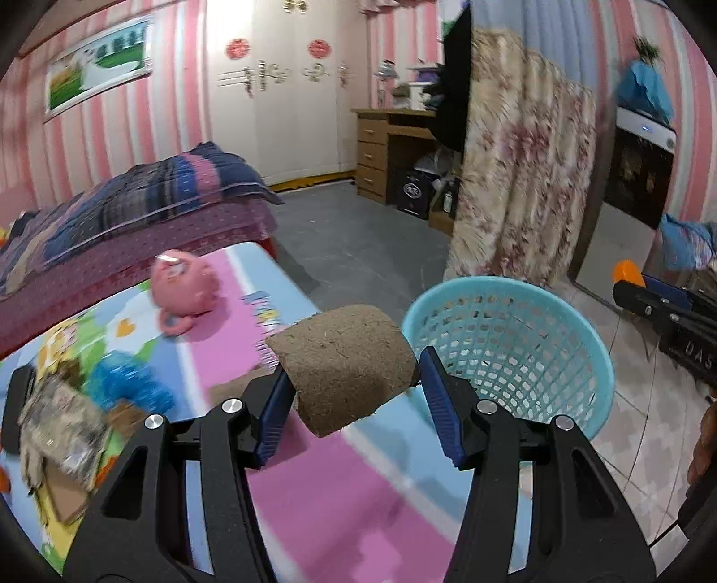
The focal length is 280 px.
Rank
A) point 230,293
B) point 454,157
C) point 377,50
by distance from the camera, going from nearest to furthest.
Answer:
point 230,293, point 454,157, point 377,50

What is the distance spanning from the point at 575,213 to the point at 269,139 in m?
2.32

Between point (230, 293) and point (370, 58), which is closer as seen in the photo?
point (230, 293)

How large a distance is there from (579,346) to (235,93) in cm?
256.1

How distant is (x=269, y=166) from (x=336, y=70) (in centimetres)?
116.9

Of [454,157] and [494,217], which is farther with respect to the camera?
[454,157]

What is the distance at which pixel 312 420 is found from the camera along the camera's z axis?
0.316 ft

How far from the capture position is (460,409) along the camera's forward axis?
0.249 feet

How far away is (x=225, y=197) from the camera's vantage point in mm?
911

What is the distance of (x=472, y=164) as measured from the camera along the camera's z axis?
623 mm

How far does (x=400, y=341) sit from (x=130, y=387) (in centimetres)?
24.0

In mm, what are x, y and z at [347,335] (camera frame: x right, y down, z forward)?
(-4, 21, 116)

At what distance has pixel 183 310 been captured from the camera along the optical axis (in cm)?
27.9

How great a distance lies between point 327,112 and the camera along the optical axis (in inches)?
89.02

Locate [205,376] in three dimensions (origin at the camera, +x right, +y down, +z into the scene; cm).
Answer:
(-15.1, 9.0, 23.3)

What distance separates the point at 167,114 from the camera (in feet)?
6.07

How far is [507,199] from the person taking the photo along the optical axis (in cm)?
63.3

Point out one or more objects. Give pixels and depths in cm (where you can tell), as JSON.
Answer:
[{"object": "light blue mesh basket", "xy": [538, 323]}, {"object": "colourful play mat", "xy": [314, 493], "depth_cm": 15.5}, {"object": "bed", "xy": [135, 211], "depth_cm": 74.4}, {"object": "wooden desk", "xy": [386, 148], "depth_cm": 180.9}, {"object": "pink plush toy", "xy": [184, 287], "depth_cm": 27.0}]
